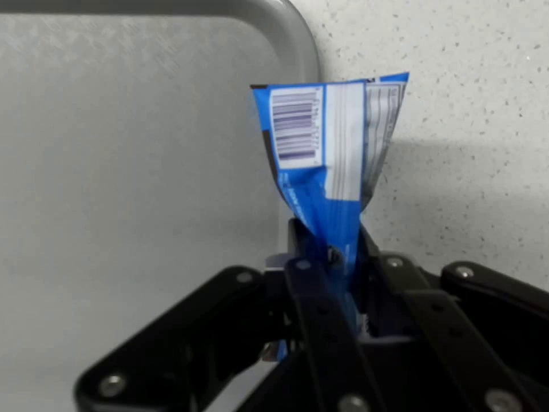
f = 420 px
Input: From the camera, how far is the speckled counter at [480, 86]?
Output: I'd estimate 261mm.
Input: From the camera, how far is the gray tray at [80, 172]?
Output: I'd estimate 263mm.
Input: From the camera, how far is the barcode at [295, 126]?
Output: I'd estimate 142mm.
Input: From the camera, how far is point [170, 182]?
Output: I'd estimate 267mm.
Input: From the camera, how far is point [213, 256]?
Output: I'd estimate 281mm.
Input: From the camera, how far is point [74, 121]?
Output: I'd estimate 254mm.
